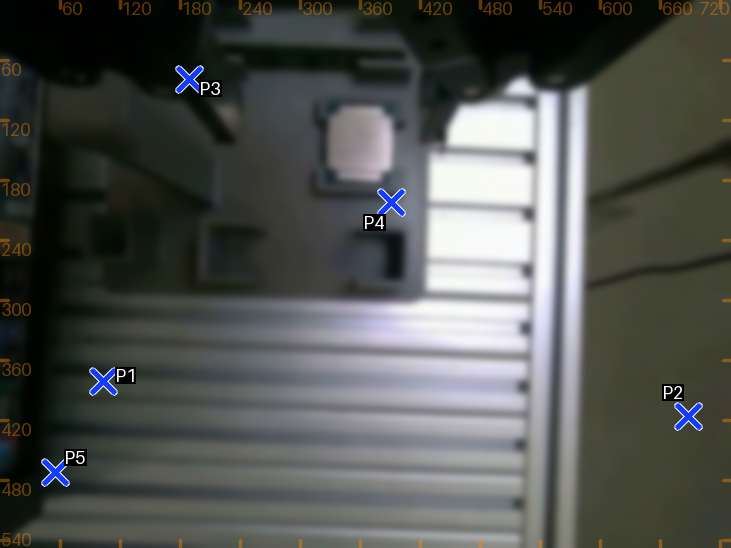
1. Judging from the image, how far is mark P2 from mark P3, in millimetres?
Approx. 1380 mm
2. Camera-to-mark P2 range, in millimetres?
Approx. 1111 mm
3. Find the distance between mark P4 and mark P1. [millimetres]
Approx. 229 mm
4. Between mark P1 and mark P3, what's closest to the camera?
Mark P3
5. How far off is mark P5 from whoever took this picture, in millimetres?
Approx. 299 mm
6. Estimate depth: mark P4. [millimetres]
Approx. 303 mm
